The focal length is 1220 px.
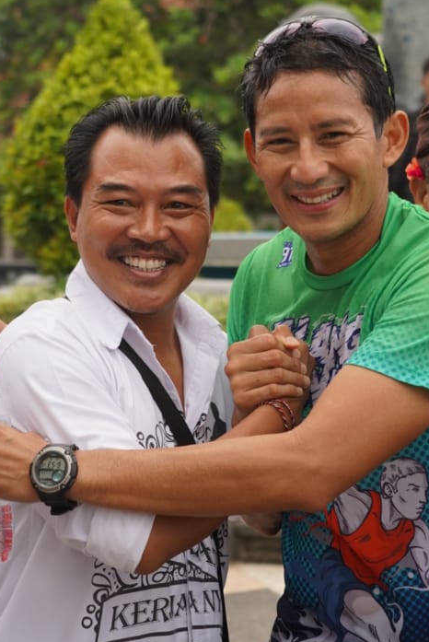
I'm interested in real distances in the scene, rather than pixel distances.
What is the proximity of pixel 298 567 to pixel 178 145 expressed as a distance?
870 mm

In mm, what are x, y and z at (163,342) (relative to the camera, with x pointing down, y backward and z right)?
(44, -2594, -108)

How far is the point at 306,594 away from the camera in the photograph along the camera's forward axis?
2.36 meters

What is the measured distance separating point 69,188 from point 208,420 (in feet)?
1.90

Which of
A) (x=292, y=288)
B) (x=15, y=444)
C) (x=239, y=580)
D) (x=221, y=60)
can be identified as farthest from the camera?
(x=221, y=60)

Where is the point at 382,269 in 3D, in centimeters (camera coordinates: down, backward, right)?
(-10, -234, 32)

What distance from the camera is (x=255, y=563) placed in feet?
22.2

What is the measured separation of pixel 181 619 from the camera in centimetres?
233

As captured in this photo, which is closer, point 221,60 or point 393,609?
point 393,609

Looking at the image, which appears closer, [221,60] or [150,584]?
[150,584]

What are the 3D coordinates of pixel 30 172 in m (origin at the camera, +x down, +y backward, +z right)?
(-1.31, -10.70, -1.62)

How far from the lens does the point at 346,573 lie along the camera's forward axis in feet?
7.55

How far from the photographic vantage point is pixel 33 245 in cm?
1085

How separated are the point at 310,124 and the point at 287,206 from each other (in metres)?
0.17

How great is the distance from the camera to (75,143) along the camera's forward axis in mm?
2547

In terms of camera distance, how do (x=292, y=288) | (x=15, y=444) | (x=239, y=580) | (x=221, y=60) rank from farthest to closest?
(x=221, y=60) > (x=239, y=580) > (x=292, y=288) > (x=15, y=444)

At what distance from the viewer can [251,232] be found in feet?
53.1

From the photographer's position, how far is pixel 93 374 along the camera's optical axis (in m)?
2.28

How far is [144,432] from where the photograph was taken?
2.33m

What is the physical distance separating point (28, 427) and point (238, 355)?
1.34ft

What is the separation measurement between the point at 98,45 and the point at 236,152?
8.39m

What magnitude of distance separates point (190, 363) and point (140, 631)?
565 mm

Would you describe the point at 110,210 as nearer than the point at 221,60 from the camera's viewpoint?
Yes
